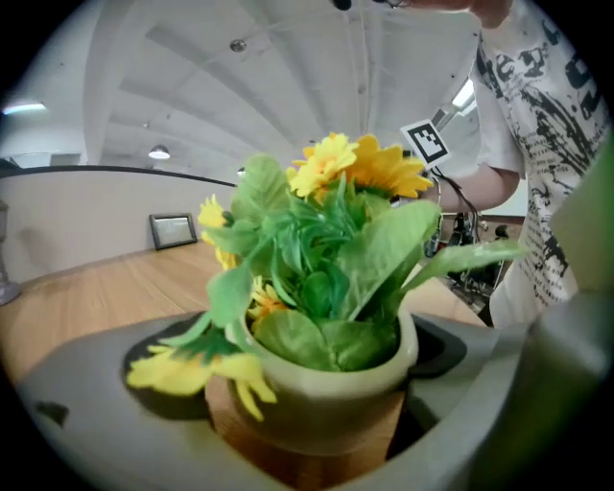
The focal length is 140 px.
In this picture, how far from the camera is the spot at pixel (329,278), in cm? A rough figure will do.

8

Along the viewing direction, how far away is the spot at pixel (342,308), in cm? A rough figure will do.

8

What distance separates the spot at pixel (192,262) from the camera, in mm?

285

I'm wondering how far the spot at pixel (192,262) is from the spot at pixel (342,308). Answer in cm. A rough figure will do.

36

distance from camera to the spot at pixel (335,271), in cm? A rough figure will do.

8

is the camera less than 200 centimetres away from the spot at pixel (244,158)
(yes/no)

No.

